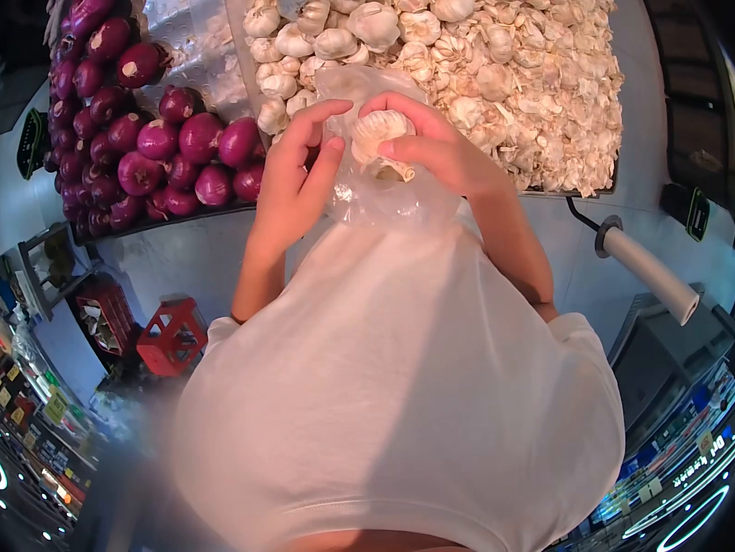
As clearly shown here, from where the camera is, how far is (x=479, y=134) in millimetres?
379

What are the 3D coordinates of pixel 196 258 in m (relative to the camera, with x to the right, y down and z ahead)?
(-1.142, -0.115, 1.639)

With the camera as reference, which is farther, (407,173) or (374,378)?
(407,173)

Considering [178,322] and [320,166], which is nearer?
[320,166]

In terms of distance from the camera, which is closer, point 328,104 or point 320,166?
point 328,104

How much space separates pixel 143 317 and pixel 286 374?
2.465m

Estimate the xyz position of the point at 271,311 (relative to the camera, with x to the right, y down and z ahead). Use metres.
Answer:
(-0.098, 0.037, 0.276)

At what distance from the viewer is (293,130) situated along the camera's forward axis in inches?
7.88

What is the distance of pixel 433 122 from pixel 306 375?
0.234 meters

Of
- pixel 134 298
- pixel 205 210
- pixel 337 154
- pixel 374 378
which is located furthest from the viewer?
pixel 134 298

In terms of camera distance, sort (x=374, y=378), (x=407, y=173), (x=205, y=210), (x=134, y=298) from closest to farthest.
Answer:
(x=374, y=378), (x=407, y=173), (x=205, y=210), (x=134, y=298)

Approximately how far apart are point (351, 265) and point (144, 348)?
2.038 meters

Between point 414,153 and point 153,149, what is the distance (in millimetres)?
452

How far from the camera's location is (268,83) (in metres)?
0.299

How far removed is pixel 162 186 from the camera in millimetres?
482

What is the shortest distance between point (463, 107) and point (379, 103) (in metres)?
0.186

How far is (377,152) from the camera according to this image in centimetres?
22.1

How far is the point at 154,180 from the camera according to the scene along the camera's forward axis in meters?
0.443

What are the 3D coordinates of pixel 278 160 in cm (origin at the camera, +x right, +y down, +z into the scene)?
(-7.1, -9.4, 20.9)

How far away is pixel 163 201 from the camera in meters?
0.462

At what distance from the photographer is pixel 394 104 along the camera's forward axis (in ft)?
0.729

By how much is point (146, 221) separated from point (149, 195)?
108 mm

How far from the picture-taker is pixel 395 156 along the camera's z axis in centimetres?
21.1
